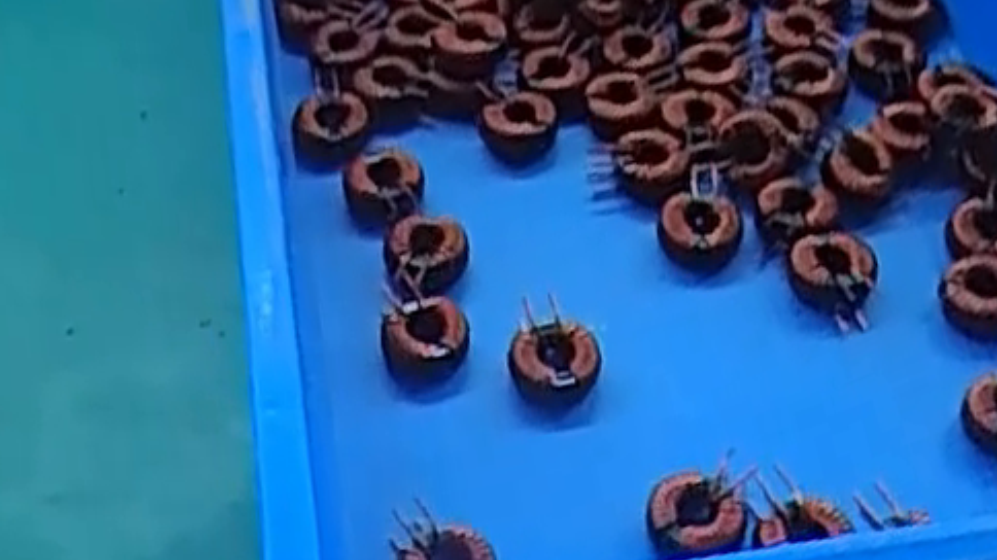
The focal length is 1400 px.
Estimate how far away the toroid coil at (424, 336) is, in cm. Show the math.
Edge pixels: (380, 341), (470, 341)
Physical size ≈ 2.9 cm
Apparent size = 470 − 380 = 90 px
Distance = focal length × physical size / apparent size = 1400 × 2.9 / 90 = 45.1 cm
